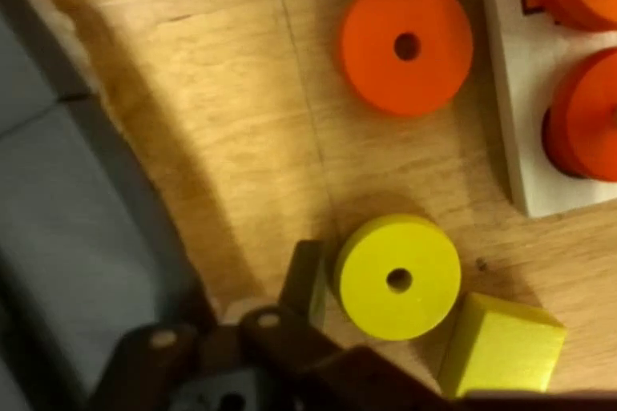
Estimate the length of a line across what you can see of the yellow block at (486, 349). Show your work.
True size ≈ 3.2 cm
Endpoints: (449, 339), (554, 369)
Size in the image = √((554 − 449)² + (369 − 339)²) = 109 px
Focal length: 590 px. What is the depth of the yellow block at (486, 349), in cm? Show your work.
Distance = focal length × true size ÷ size in the image = 590 × 3.2 ÷ 109 = 17.3 cm
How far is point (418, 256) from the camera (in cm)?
16.6
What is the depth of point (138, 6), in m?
0.155
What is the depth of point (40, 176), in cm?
12.0
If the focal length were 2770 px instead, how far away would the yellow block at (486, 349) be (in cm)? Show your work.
Distance = focal length × true size ÷ size in the image = 2770 × 3.2 ÷ 109 = 81.3 cm
